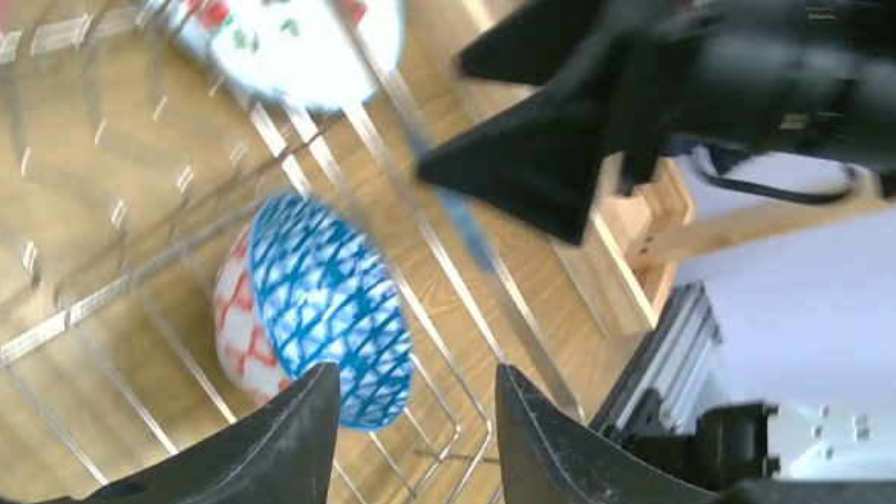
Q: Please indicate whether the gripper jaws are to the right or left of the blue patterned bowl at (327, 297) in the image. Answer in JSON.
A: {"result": "right"}
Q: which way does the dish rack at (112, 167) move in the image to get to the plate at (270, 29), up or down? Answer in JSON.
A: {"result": "up"}
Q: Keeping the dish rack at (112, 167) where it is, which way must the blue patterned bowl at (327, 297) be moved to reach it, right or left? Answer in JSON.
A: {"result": "left"}
